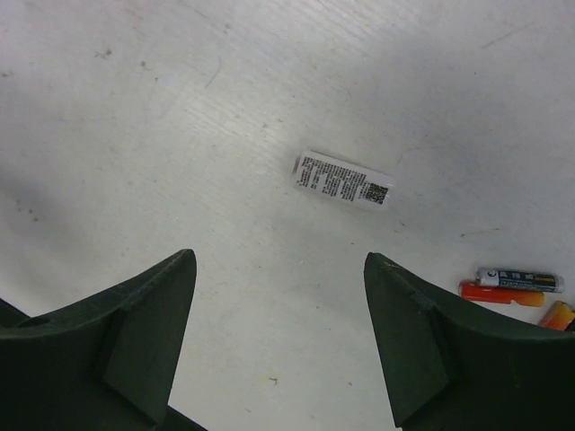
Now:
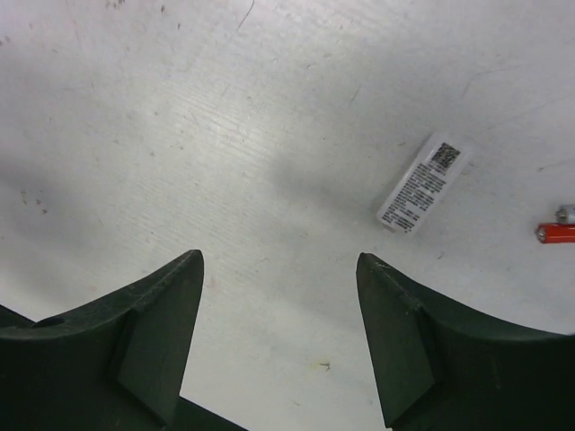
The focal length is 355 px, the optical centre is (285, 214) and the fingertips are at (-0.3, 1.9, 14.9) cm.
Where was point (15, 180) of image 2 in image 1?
[12, 190]
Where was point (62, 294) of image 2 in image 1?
[48, 293]
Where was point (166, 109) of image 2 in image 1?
[143, 147]
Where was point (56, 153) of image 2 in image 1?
[48, 171]
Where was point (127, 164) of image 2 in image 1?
[108, 189]
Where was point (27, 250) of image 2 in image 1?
[19, 251]
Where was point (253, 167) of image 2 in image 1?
[217, 202]
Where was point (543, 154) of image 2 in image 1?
[464, 223]
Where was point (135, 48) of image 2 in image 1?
[118, 93]
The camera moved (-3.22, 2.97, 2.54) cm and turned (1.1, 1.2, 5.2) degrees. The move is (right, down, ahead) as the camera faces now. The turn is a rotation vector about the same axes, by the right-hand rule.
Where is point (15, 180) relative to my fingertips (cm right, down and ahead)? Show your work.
In image 1: (12, 190)
Lens distortion: small
Corrected for the turn = (12, 190) rotated by (-1.1, -1.2, -5.2) degrees = (-1, 222)
Shift in y = 222 - 180 = 42 px
Pixels from centre = 222 - 214 = 8 px
Depth = (focal length × move down - pixels from centre × move ahead) / shift = (355 × 2.97 - 8 × 2.54) / 42 = (1054.35 - 20.32) / 42 = 1034.03 / 42 = 24.6 cm
Right of the camera ≈ -19.0 cm
Down from the camera ≈ -2.4 cm
From the fingertips = (right, down, depth) - fingertips = (-19.0, -2.4, 24.6) - (-0.3, 1.9, 14.9) = (-18.7, -4.3, 9.7) cm
Is that point where the fingertips would close? no
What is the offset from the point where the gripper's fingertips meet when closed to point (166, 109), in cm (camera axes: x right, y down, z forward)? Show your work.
In image 1: (143, 147)
Lens distortion: small
Corrected for the turn = (143, 147) rotated by (-1.1, -1.2, -5.2) degrees = (130, 167)
Shift in y = 167 - 109 = 58 px
Pixels from centre = 167 - 214 = -47 px
Depth = (focal length × move down - pixels from centre × move ahead) / shift = (355 × 2.97 - (-47) × 2.54) / 58 = (1054.35 - (-119.38)) / 58 = 1173.73 / 58 = 20.2 cm
Right of the camera = (x - centre x) × depth / focal length = (166 - 285) × 20.2 / 355 = -6.8 cm
Down from the camera = (y - centre y) × depth / focal length = (109 - 214) × 20.2 / 355 = -6.0 cm
From the fingertips = (right, down, depth) - fingertips = (-6.8, -6.0, 20.2) - (-0.3, 1.9, 14.9) = (-6.5, -7.9, 5.3) cm
Is that point where the fingertips would close? no
